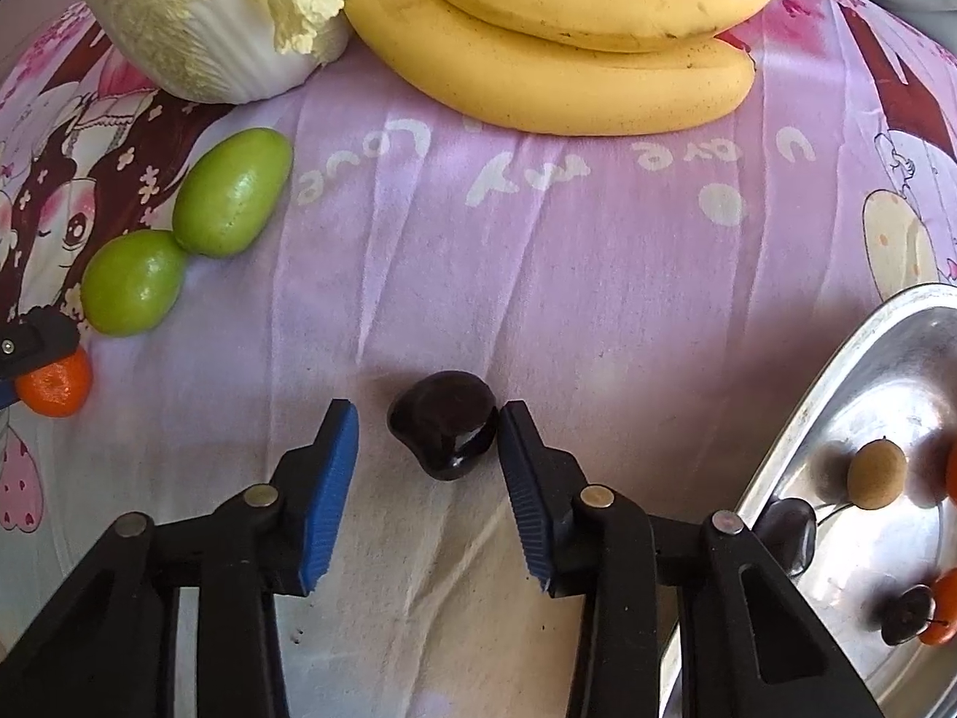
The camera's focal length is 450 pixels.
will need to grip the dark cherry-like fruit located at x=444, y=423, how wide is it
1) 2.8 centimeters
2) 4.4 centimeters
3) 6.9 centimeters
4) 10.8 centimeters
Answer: 1
